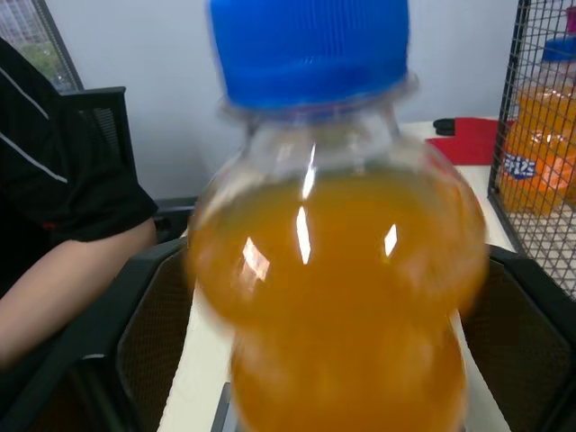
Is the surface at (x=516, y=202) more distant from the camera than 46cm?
no

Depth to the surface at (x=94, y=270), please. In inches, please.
It's 16.6in away.

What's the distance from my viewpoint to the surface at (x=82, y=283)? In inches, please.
I'd estimate 16.4in.

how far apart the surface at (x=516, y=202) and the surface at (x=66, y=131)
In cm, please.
Roughly 50.0cm.

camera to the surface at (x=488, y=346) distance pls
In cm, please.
Around 7.8cm.

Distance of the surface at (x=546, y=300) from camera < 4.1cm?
no

